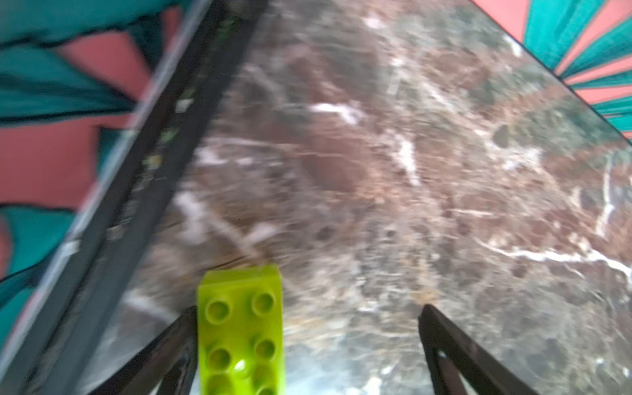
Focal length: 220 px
Up-down offset from the TCP line to the lime green lego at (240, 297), per the wrist camera? Give it in cm.
=> up by 1.6 cm
Camera-to-lime green lego range? Give it in cm.
=> 8.5 cm
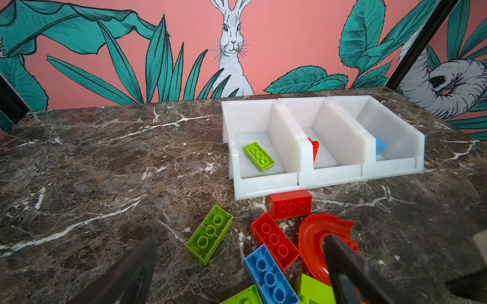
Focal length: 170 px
Up-down offset from the TCP line to the blue brick at (276, 291), per the wrist camera? Give it in cm.
=> down by 13.9 cm
Camera-to-lime green brick at (261, 158) range? Give it in cm.
=> 33.4 cm
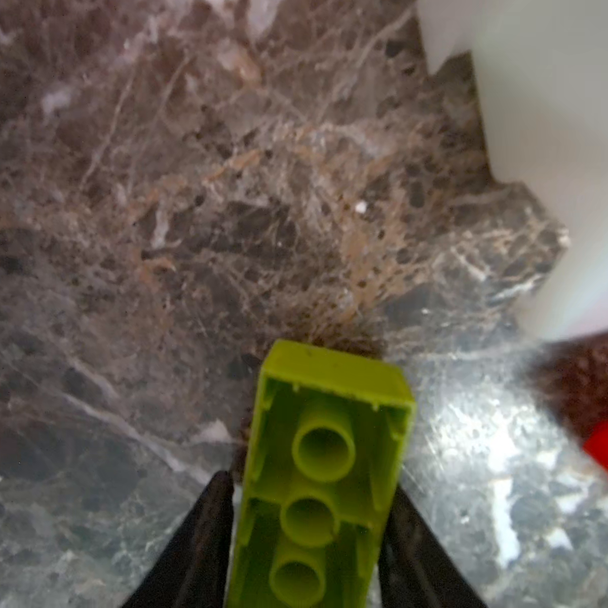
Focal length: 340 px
Camera-to-lime green lego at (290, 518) range? Give it in cm.
=> 8.0 cm
